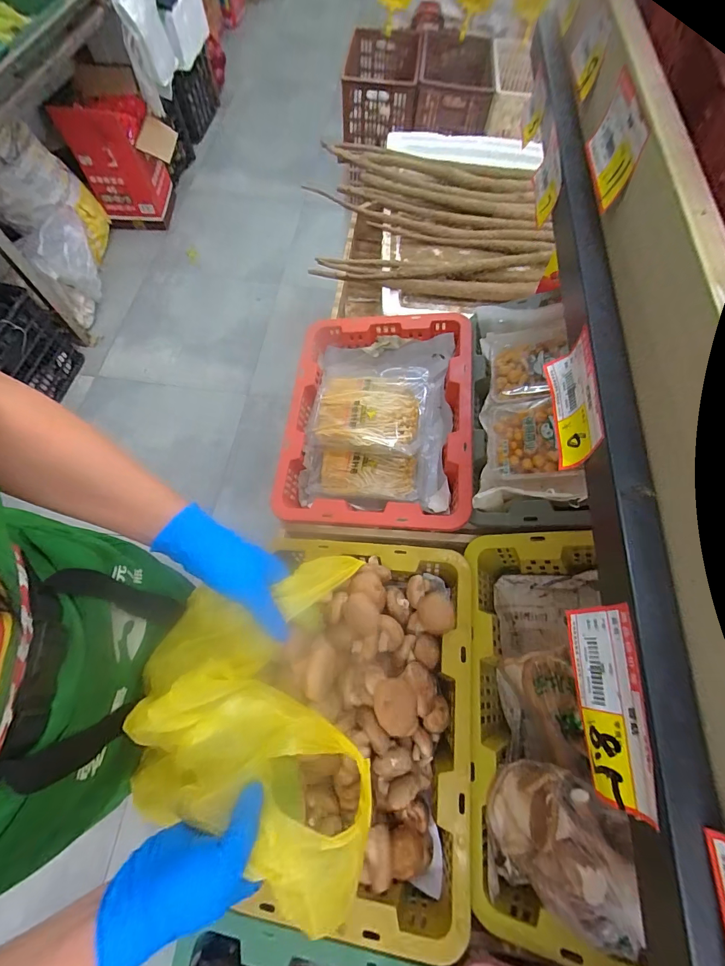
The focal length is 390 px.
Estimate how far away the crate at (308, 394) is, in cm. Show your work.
Endpoints: (372, 316), (372, 529)
Actual size: about 34.8 cm
Size in pixels = 529 - 316 = 213 px
Distance = focal length * actual size / size in pixels = 390 * 34.8 / 213 = 63.7 cm
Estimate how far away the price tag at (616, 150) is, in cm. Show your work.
Endpoints: (624, 69), (601, 214)
Actual size: about 8.2 cm
Size in pixels = sqrt((624 - 601)^2 + (214 - 69)^2) = 147 px
Distance = focal length * actual size / size in pixels = 390 * 8.2 / 147 = 21.8 cm
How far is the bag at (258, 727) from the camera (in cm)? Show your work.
Endpoints: (303, 563), (320, 939)
Actual size: about 36.0 cm
Size in pixels = sqrt((320 - 303)^2 + (939 - 563)^2) = 376 px
Distance = focal length * actual size / size in pixels = 390 * 36.0 / 376 = 37.3 cm
